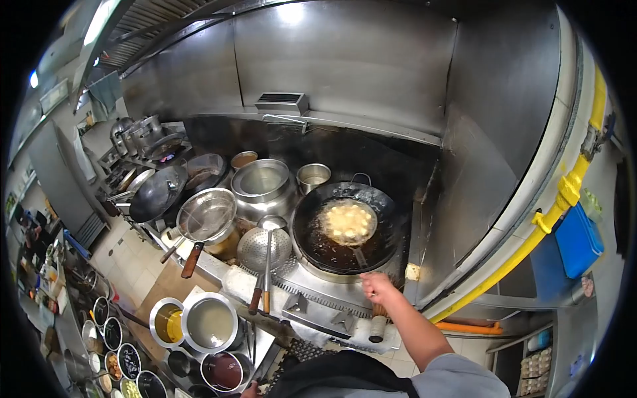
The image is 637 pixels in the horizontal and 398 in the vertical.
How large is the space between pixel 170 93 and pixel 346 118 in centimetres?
152.6

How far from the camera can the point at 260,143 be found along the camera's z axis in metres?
1.121

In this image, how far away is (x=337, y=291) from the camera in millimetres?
791

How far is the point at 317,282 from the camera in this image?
2.602 feet

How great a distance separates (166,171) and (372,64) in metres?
1.291

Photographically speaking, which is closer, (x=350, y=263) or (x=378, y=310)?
(x=378, y=310)

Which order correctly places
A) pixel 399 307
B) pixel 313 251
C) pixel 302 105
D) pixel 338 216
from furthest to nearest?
pixel 302 105 → pixel 338 216 → pixel 313 251 → pixel 399 307

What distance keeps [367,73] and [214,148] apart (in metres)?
1.066

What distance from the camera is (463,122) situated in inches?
19.50

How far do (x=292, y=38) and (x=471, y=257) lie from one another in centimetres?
124.6

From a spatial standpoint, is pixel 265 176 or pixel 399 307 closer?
pixel 399 307

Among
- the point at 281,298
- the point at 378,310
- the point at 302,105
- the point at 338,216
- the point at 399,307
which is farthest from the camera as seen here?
the point at 302,105

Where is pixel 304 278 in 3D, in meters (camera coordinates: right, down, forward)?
(-0.060, 0.295, 0.804)

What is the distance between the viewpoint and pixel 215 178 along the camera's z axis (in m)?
1.022

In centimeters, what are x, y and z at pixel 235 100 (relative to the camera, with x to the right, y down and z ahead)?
(-52.9, -68.1, 109.5)

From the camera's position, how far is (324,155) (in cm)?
104.4

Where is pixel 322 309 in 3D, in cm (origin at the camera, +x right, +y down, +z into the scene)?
(1.3, 34.7, 62.9)

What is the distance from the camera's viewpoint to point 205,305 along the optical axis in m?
0.705

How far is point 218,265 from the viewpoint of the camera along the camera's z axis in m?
0.760

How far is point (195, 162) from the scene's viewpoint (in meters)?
1.207

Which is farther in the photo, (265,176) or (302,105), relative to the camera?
(265,176)

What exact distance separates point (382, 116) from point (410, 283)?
30.86 inches

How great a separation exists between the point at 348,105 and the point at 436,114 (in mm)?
450
